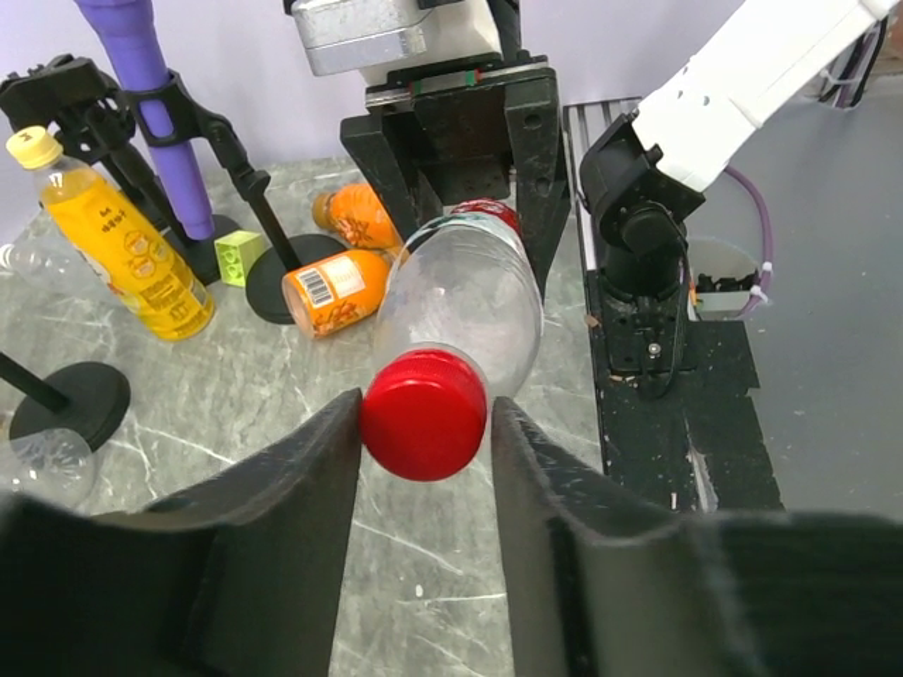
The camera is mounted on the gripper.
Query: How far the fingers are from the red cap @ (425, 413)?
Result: 0.017m
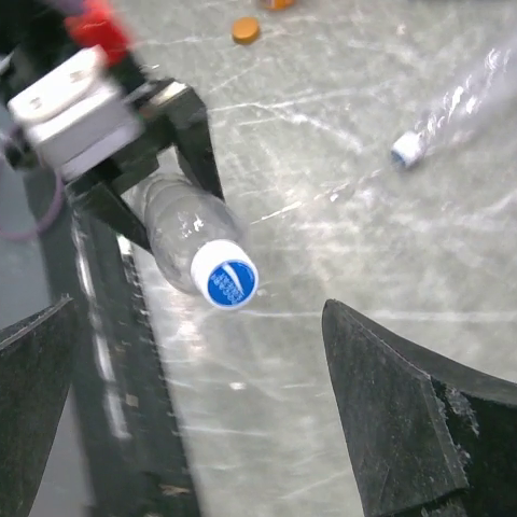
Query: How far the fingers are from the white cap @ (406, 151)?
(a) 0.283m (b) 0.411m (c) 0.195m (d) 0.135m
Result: (b)
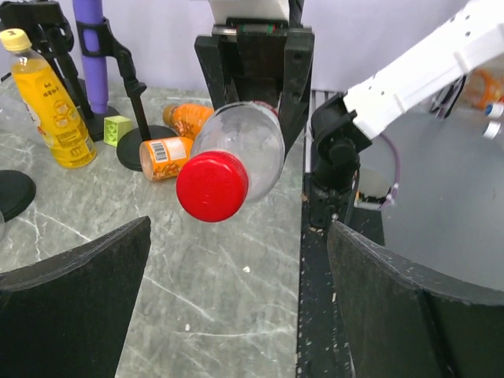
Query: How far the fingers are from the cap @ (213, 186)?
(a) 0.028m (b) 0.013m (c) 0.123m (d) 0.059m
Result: (a)
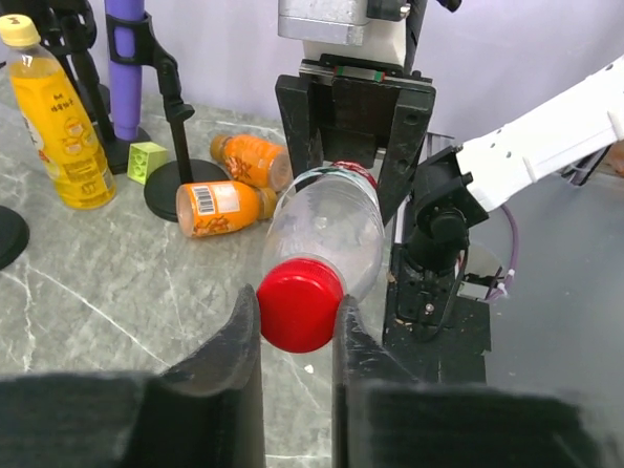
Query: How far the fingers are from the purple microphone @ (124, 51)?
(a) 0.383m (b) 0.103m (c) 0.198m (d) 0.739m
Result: (a)
